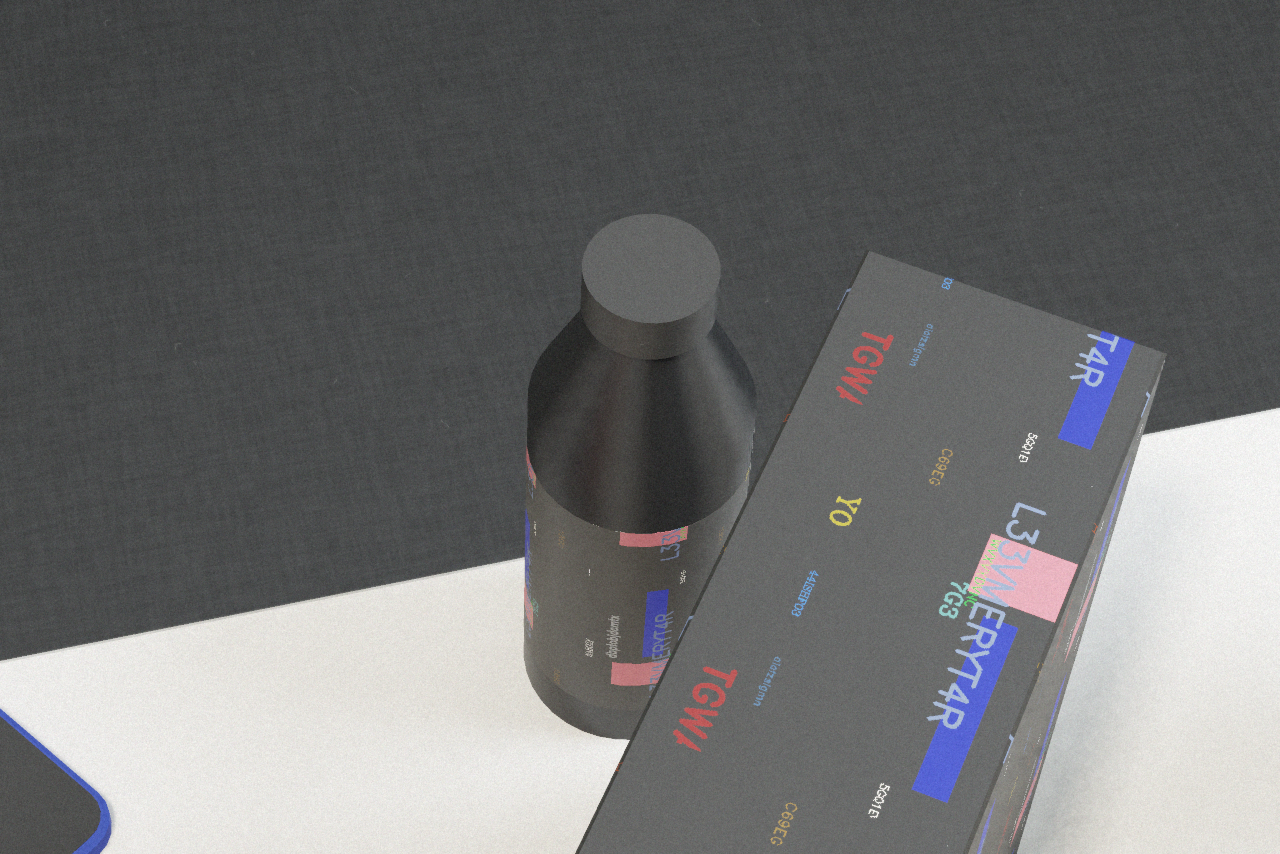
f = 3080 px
### Is the surface at (536, 351) further away from the camera than the surface at (538, 429)? (yes/no)
yes

### Identify whichever of the bottle at pixel (630, 470) and the surface at (1020, 166) lies farther from the camera.
My answer is the surface at (1020, 166).

### How far into the scene is the surface at (574, 584), counting from the camera?
That's 728 mm.

### nearer the camera? the surface at (894, 319) or the surface at (690, 458)
the surface at (894, 319)

### How far off is the surface at (639, 410) from whoever took this picture?
678 mm.

